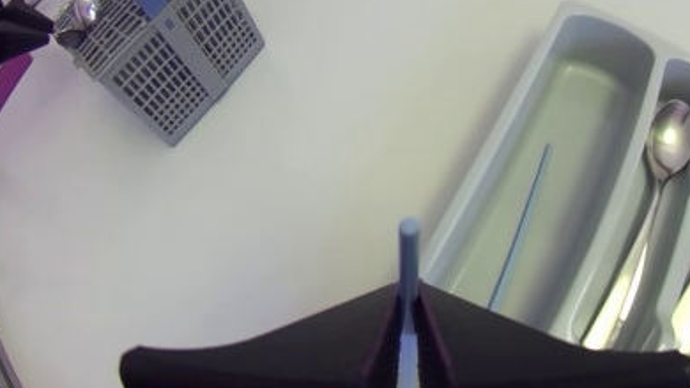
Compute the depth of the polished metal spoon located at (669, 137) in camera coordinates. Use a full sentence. Relative to the camera, the polished metal spoon located at (669, 137) sits at a depth of 8.6 inches.
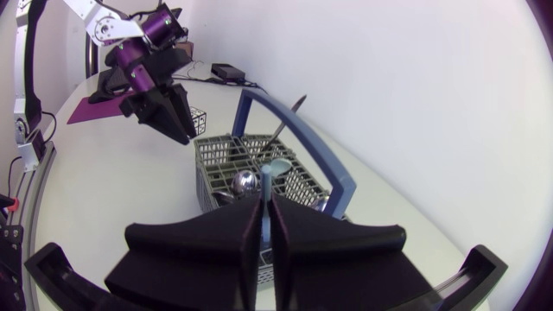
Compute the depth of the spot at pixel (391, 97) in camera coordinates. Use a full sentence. Relative to the camera, the spot at pixel (391, 97) sits at a depth of 19.5 inches.
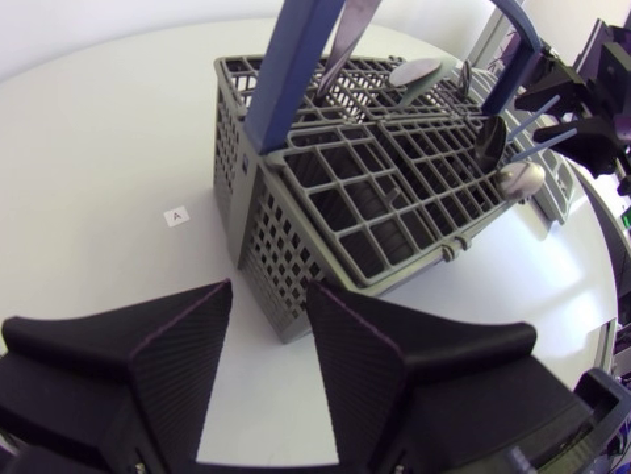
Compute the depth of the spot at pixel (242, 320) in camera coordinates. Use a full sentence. Relative to the camera, the spot at pixel (242, 320) sits at a depth of 7.7 inches.
